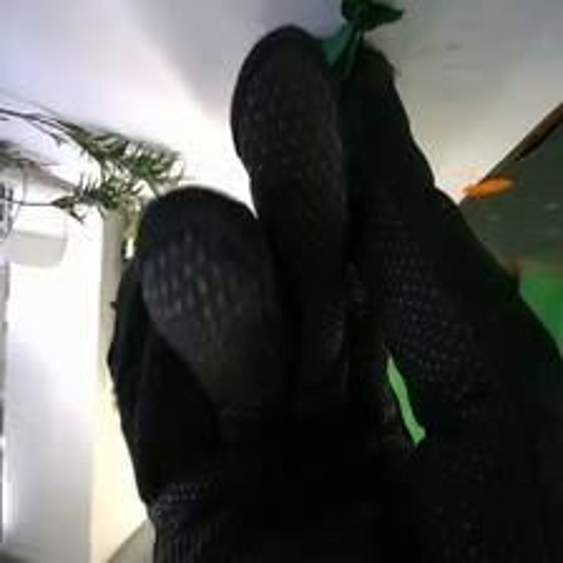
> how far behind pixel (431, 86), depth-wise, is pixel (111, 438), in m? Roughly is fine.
2.8 m
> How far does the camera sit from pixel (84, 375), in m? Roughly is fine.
2.7 m
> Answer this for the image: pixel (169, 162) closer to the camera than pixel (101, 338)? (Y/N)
Y
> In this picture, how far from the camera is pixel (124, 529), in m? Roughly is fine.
3.0 m
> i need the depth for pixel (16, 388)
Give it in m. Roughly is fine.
2.8 m
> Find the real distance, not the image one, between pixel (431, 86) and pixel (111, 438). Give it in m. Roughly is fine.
3.5 m
